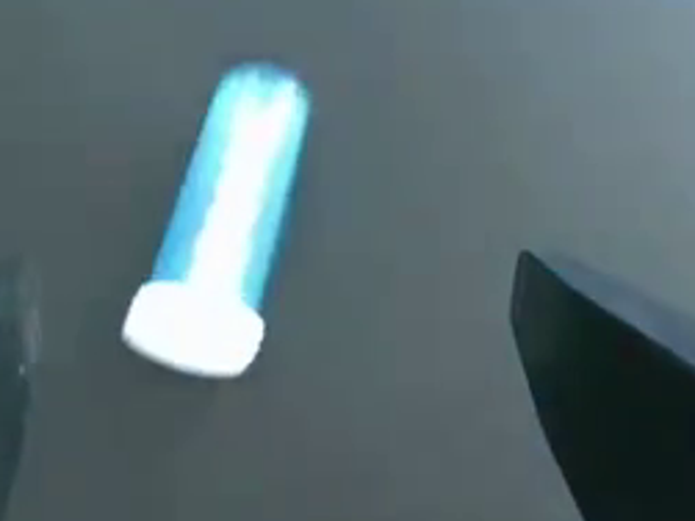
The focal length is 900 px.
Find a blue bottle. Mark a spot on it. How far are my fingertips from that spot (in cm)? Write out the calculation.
Where the fingertips would meet: at (303, 305), depth ~ 10.9 cm
Blue bottle: at (225, 220), depth ~ 19.1 cm
Ahead = object depth - fingertip depth = 19.1 - 10.9 = 8.2 cm
Right of the fingertips ~ -0.9 cm
Down from the fingertips ~ -0.4 cm
Total distance = sqrt(ahead**2 + right**2 + down**2) = sqrt(8.2**2 + (-0.9)**2 + (-0.4)**2) = 8.3 cm
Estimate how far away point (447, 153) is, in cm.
21.5
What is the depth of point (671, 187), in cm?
20.8
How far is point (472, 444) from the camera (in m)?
0.185
